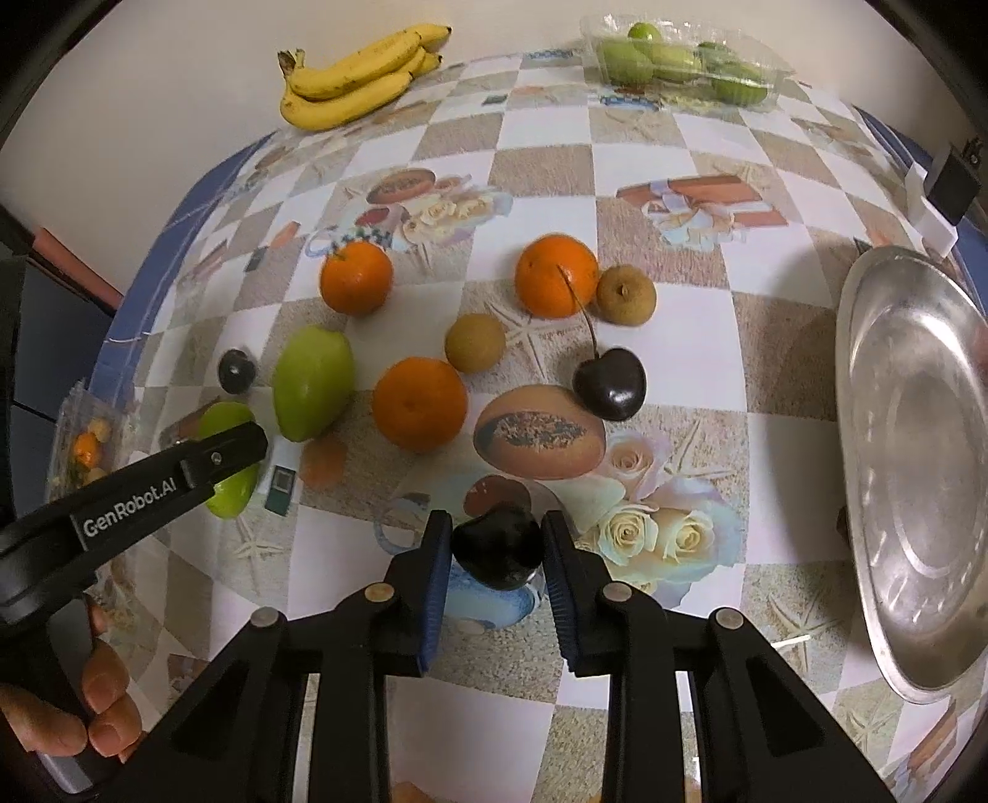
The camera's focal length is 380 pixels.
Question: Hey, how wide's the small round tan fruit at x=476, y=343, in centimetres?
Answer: The small round tan fruit at x=476, y=343 is approximately 2.5 centimetres in width.

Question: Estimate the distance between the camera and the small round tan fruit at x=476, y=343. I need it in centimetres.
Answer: In this image, the depth of the small round tan fruit at x=476, y=343 is roughly 14.8 centimetres.

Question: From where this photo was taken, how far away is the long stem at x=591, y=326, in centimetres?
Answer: The distance from the camera to the long stem at x=591, y=326 comes out to 15.4 centimetres.

